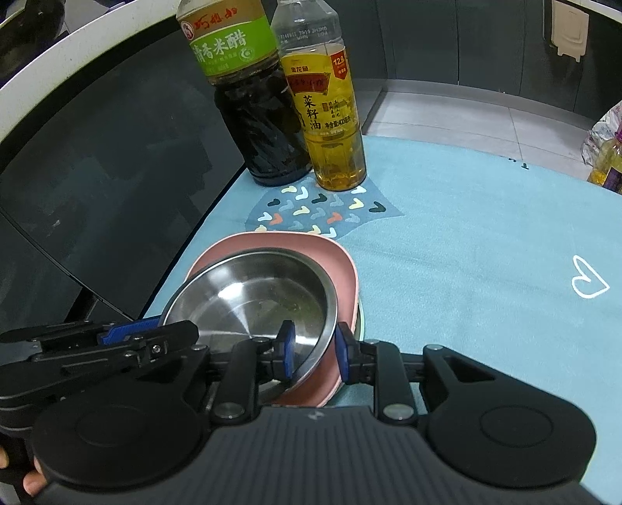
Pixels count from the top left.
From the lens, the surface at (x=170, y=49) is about 301 millimetres away.
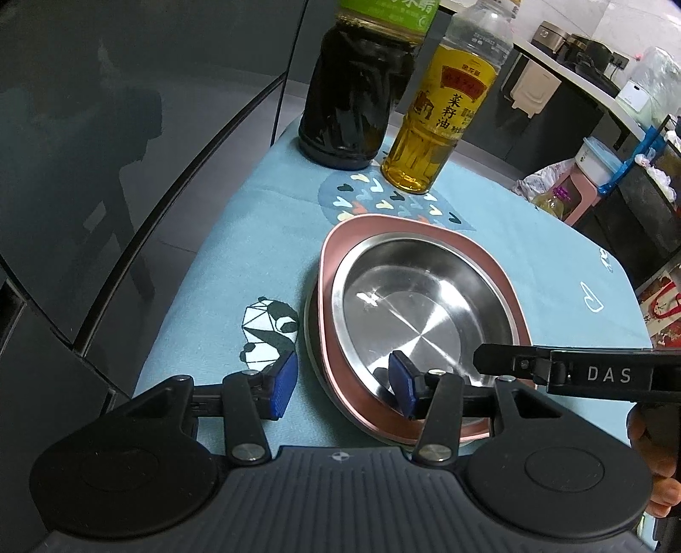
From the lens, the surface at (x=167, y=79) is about 228 millimetres away.
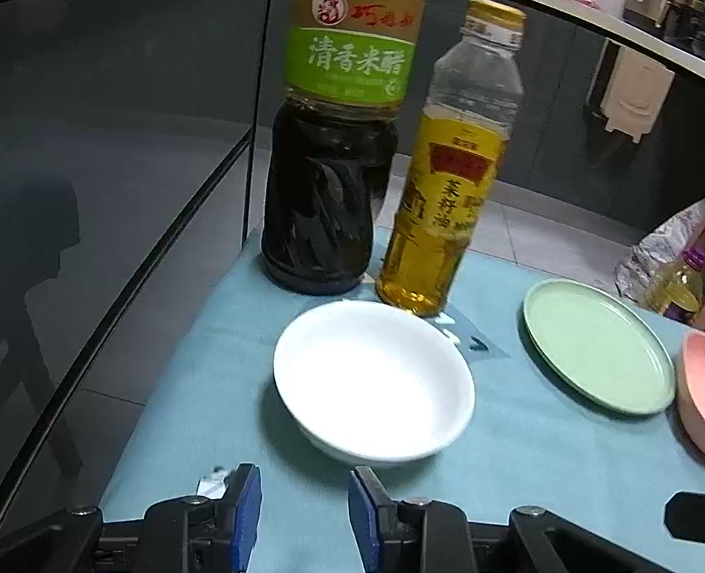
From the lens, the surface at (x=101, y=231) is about 398 millimetres away.
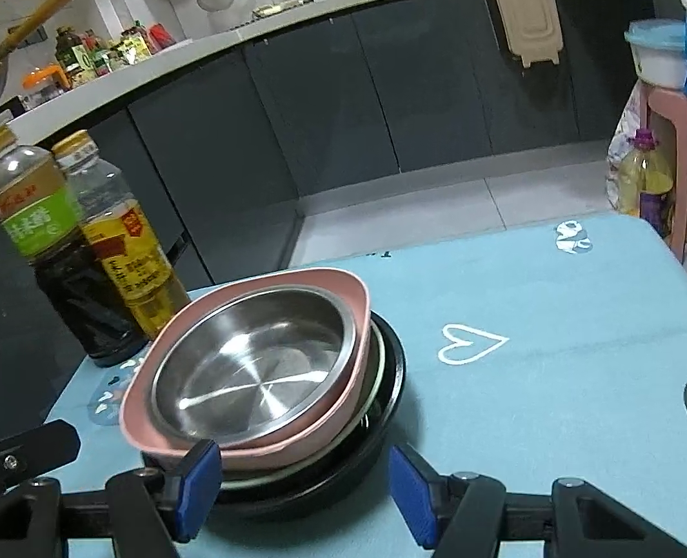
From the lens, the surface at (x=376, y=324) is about 280 millimetres away.
